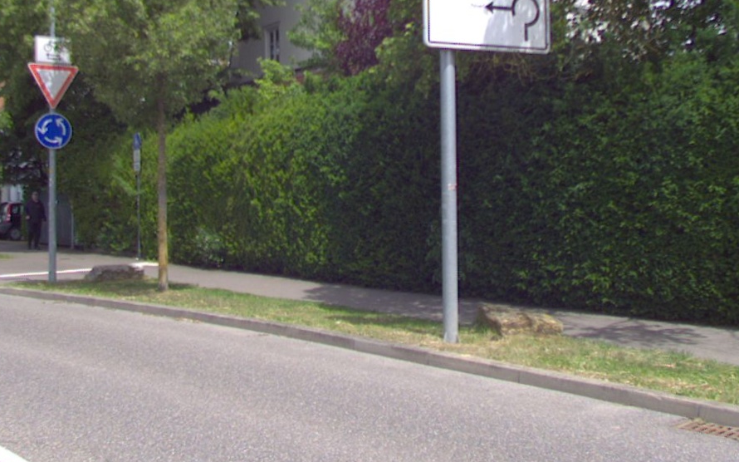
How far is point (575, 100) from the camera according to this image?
38.8 ft

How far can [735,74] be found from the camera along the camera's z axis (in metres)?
10.3

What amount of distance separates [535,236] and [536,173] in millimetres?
882

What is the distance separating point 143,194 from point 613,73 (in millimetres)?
13031

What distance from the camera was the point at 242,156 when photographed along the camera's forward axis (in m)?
17.3

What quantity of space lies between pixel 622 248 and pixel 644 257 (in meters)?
0.33

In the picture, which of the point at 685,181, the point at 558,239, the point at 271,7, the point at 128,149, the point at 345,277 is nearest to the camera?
the point at 685,181

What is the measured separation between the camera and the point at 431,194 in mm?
13252

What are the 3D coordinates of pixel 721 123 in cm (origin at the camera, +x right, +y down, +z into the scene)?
(417, -125, 1013)

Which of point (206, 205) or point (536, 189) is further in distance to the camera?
point (206, 205)

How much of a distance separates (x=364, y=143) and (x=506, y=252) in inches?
136

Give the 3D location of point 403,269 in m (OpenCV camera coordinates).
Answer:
(0.54, 0.62, 13.91)

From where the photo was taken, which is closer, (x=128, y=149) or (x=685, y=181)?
(x=685, y=181)

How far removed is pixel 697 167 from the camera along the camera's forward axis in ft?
34.1

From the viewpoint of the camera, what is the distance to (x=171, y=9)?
38.4ft

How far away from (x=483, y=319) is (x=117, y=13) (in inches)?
263

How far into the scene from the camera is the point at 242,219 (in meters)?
17.4

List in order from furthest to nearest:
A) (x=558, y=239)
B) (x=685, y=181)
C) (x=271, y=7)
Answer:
(x=271, y=7) → (x=558, y=239) → (x=685, y=181)

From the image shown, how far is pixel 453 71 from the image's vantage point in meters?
11.4

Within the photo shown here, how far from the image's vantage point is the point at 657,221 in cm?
1079

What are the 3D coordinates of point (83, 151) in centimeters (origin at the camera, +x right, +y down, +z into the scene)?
(-820, -219, 2315)

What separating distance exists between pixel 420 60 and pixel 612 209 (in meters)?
3.27

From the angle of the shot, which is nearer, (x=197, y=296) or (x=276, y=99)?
(x=197, y=296)
